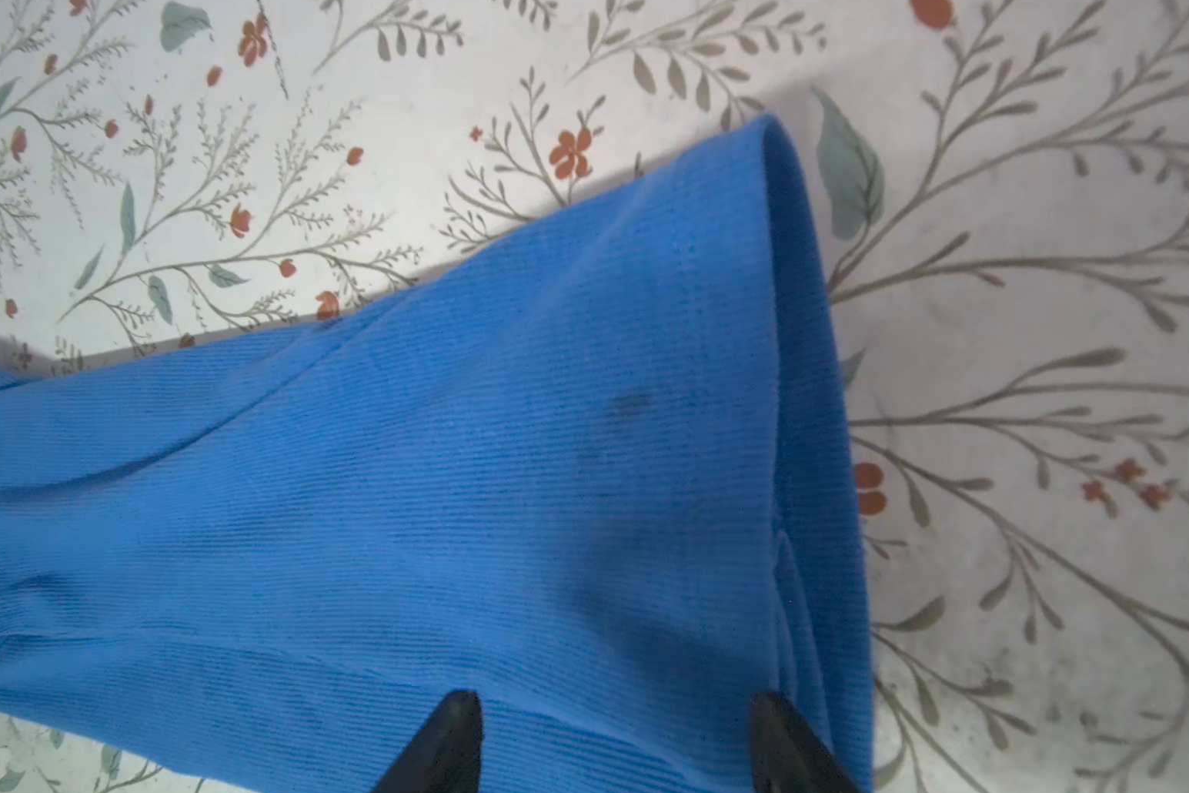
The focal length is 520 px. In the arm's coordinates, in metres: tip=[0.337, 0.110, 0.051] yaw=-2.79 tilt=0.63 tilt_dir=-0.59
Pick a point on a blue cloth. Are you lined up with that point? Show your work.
Blue cloth: at (510, 486)
Where the gripper would land if it went straight down: (672, 645)
Error right in the image ~ -0.039 m
Error up in the image ~ 0.038 m
Image right, in the arm's axes = (cos(yaw), sin(yaw)) = (cos(-2.79), sin(-2.79)) = (-0.939, -0.344)
Image up, in the arm's axes = (-sin(yaw), cos(yaw)) = (0.344, -0.939)
Move = error right * image right + error up * image up = -0.039 * (-0.939, -0.344) + 0.038 * (0.344, -0.939) = (0.050, -0.022) m
Goal = tip + move = (0.337, 0.110) + (0.050, -0.022) = (0.387, 0.088) m
Length of the move = sqrt(0.050**2 + (-0.022)**2) = 0.055 m
Lined up (within 0.02 m)? 0.055 >= 0.02, so no
